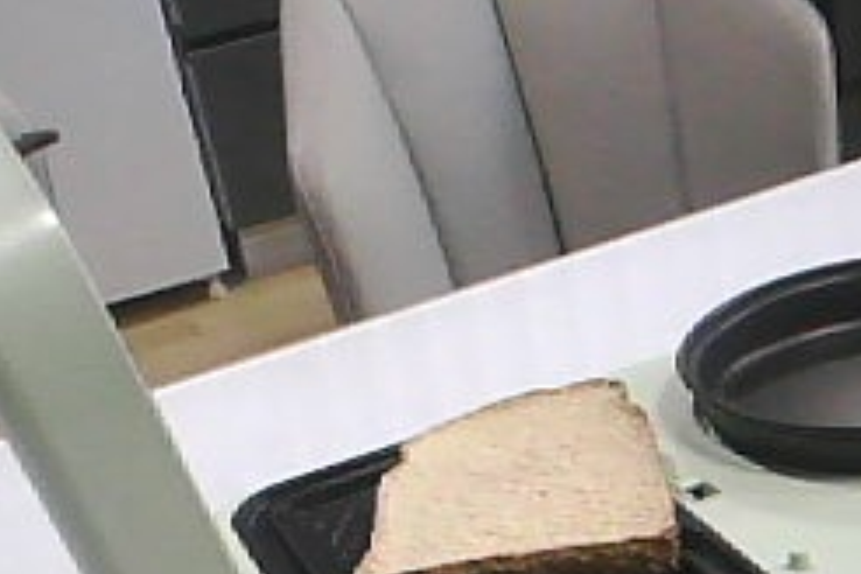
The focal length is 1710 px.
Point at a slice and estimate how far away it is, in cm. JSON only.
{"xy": [540, 488], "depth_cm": 59.2}
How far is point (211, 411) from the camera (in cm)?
90.4
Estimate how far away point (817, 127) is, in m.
1.45
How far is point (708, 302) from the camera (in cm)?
92.8
